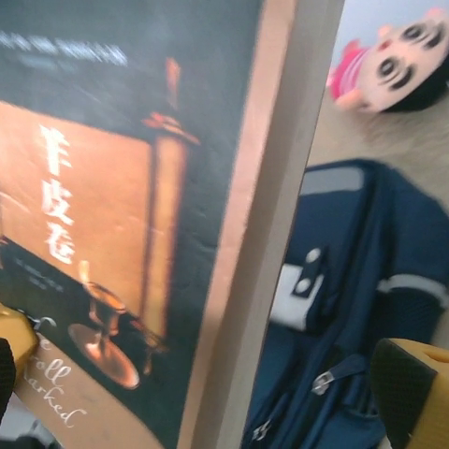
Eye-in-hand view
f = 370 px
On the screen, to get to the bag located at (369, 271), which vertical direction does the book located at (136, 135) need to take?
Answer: down
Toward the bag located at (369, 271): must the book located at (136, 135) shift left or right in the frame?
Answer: right
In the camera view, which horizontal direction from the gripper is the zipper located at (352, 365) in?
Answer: right
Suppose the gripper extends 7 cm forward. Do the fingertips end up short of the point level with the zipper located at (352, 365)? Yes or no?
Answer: yes
